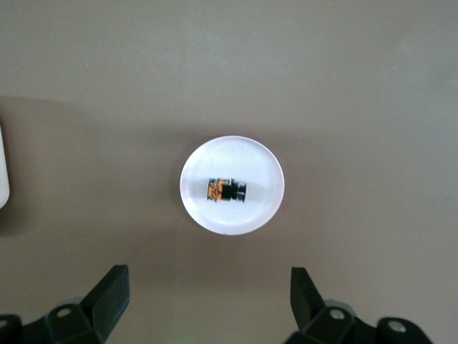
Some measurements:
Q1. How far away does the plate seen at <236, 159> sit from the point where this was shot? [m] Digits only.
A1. 0.495

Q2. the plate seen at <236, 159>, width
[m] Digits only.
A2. 0.186

